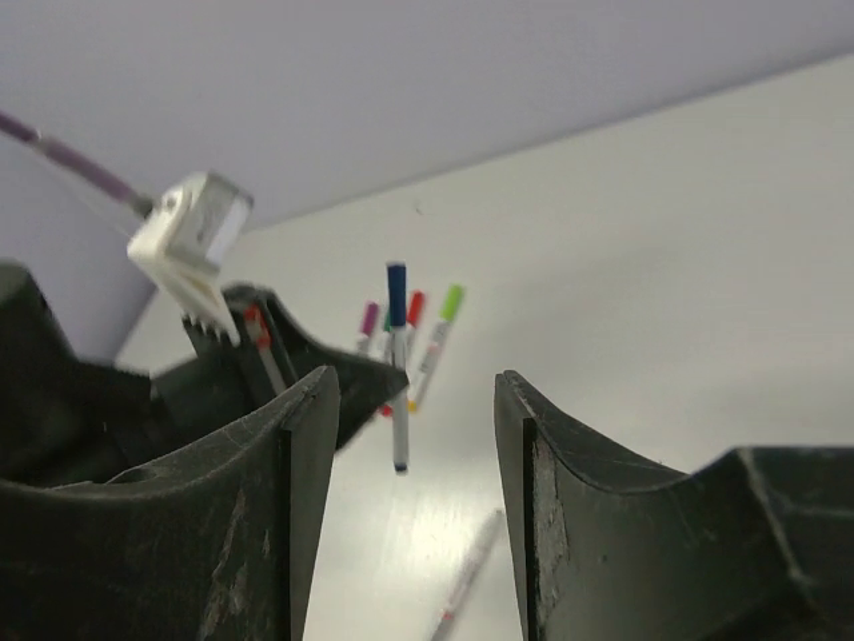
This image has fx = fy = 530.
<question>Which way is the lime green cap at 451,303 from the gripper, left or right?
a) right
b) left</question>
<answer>a</answer>
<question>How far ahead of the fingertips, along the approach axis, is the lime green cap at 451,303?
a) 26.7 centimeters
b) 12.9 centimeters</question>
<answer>a</answer>
